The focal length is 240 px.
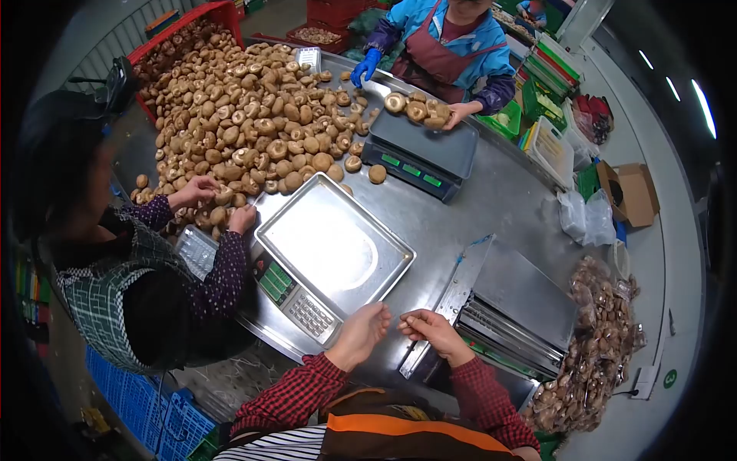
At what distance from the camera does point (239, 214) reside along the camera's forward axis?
571mm

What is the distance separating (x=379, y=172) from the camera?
0.732m

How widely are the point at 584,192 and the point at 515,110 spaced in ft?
3.926

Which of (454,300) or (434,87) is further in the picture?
(434,87)

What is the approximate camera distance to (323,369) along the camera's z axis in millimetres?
328

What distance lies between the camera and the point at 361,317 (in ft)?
1.264

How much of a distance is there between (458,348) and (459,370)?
0.046 meters

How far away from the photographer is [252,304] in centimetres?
60.9

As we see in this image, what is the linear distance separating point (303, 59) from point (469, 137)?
82.6cm

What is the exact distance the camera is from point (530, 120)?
5.427 feet

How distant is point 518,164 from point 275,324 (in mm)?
1123

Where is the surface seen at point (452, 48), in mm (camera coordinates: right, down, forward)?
(313, -638, 645)

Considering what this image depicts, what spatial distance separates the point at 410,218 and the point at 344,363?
497 millimetres

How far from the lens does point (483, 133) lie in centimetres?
89.6

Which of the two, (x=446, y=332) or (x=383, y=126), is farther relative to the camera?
(x=383, y=126)

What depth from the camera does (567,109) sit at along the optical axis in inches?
61.56

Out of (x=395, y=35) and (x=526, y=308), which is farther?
(x=395, y=35)

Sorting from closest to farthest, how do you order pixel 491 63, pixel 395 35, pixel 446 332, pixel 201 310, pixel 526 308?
pixel 201 310 → pixel 446 332 → pixel 526 308 → pixel 491 63 → pixel 395 35

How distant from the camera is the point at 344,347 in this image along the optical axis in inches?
13.94

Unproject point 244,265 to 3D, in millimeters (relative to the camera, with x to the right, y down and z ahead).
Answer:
(-298, 102, 510)

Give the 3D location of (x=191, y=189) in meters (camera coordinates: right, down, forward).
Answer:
(-0.467, -0.089, 0.493)

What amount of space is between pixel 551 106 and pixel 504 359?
2392 millimetres

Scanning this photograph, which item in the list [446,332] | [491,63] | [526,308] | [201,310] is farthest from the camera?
[491,63]
